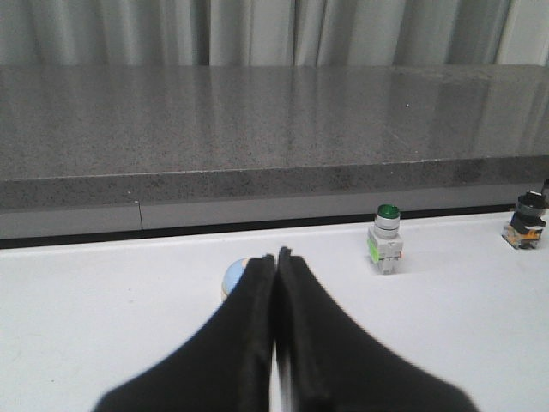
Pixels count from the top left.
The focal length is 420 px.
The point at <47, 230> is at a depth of 52.6 centimeters.
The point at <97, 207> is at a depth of 52.8 centimeters.
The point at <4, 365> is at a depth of 37.3 centimeters.
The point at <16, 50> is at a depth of 101.3 centimeters.
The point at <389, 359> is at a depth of 6.9 centimeters.
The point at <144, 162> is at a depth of 53.1 centimeters.
